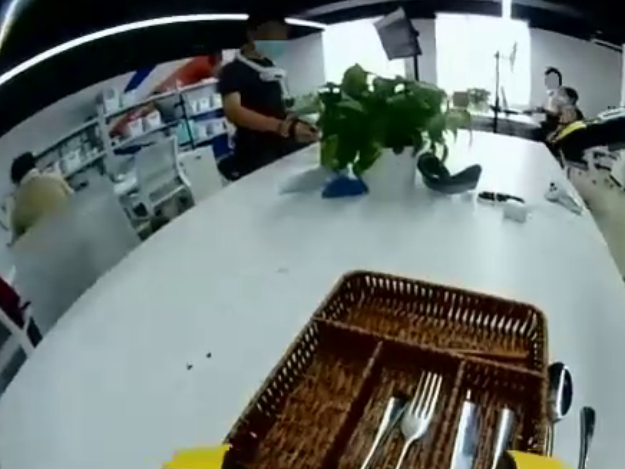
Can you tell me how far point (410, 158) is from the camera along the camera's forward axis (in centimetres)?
68.7

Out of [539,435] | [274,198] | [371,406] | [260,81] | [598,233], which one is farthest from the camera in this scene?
[260,81]

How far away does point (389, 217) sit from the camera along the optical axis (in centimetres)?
63.0

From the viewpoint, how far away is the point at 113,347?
0.423 m

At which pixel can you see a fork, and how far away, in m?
(410, 429), 0.220 m

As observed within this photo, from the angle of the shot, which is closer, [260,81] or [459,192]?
[459,192]

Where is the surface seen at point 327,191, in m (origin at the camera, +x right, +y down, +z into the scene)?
(0.037, -0.113, 0.789)

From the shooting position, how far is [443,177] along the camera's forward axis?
685 mm

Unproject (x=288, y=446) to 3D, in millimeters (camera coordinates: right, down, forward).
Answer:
(-31, 195, 234)

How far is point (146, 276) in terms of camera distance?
2.048 feet

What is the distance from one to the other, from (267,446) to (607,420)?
36.6cm

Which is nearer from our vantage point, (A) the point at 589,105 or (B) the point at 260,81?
(B) the point at 260,81

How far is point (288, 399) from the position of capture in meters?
0.281

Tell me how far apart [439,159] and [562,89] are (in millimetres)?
2563

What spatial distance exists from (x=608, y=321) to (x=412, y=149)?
520mm

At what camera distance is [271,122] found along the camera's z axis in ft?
4.170

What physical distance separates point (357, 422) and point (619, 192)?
441.6 centimetres

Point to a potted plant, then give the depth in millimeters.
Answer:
(384,121), 606 millimeters

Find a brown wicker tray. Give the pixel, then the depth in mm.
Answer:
(327, 350), 327 mm

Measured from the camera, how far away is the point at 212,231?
747 mm
